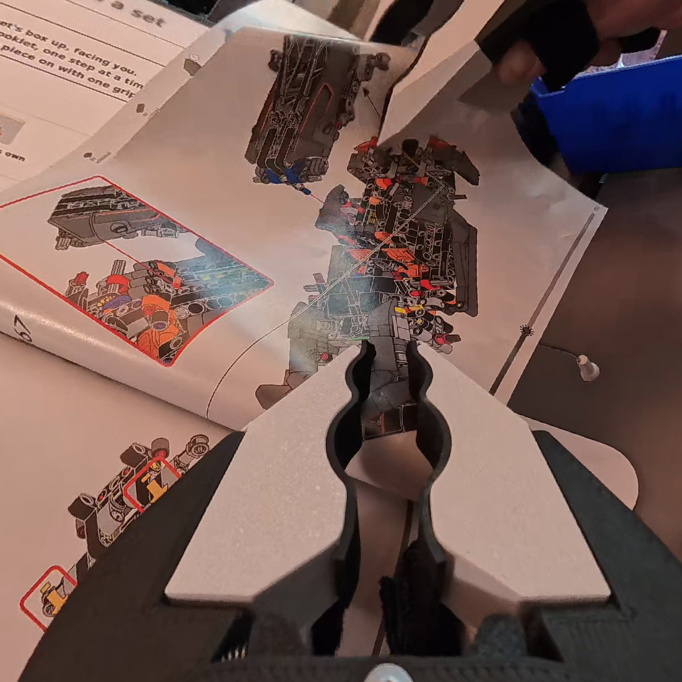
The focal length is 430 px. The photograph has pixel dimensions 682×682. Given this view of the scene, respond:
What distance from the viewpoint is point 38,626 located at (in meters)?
0.13

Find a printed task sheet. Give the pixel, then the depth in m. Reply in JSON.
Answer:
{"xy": [15, 44], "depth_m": 0.233}

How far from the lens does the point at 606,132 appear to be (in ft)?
1.14

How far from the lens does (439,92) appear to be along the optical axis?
20.0 cm

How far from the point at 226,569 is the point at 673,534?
288 mm

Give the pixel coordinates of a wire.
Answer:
(588, 371)

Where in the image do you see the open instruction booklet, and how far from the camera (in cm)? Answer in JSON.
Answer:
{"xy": [188, 190], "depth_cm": 20.1}

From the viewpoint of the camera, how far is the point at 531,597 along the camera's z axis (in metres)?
0.06

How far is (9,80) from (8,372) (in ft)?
0.47

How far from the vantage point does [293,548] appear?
0.07 metres

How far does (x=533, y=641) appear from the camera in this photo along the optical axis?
5.3 centimetres

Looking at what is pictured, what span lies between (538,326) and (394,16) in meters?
0.16

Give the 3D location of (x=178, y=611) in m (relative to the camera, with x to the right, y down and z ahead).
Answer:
(-0.022, 0.039, 0.060)

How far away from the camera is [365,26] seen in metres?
0.32

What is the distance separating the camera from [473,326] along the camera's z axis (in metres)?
0.17

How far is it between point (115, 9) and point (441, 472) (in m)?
0.28

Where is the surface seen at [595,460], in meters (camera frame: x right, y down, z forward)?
(0.179, 0.084, 0.273)
